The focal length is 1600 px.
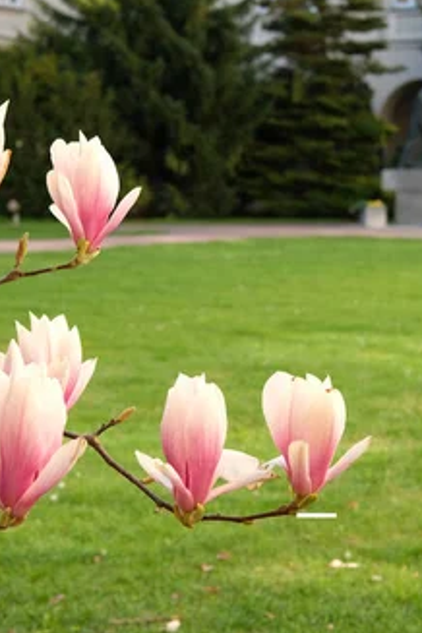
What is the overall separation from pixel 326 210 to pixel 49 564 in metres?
27.8

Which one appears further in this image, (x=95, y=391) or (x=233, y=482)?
(x=95, y=391)

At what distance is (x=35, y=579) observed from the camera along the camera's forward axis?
5140mm

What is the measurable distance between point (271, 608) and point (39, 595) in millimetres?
720

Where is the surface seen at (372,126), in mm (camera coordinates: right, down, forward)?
(3338, -3918, 32816)

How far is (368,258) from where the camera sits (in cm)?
1971

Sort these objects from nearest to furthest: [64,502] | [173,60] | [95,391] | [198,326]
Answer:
[64,502], [95,391], [198,326], [173,60]

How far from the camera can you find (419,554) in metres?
5.39

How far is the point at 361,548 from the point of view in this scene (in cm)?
547

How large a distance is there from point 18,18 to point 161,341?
27.2 meters

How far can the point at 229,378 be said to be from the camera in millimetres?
8986

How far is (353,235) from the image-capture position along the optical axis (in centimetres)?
2578

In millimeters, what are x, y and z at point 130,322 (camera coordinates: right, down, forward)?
(-600, 43, 11963)

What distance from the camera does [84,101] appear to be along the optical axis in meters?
30.0

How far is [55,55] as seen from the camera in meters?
31.1

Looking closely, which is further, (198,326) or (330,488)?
(198,326)

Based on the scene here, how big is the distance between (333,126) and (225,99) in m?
2.48

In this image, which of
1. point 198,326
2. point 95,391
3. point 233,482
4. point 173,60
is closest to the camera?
point 233,482

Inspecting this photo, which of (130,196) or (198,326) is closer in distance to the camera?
(130,196)

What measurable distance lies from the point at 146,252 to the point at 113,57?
12.7 meters

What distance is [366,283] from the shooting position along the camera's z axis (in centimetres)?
1589

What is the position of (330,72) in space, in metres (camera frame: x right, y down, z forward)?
(2.48, -5.09, 33.14)

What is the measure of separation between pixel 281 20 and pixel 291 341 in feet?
76.4
